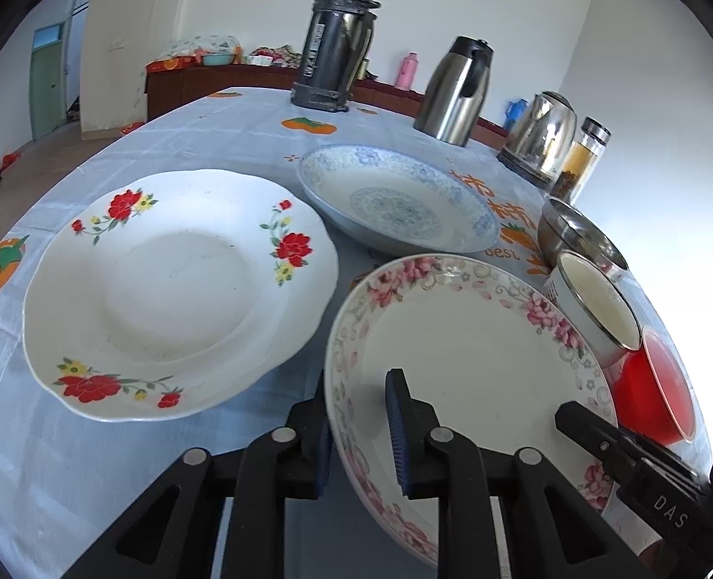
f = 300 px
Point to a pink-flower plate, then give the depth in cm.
(470, 351), 15.4 centimeters
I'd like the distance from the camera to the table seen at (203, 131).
32.0 centimeters.
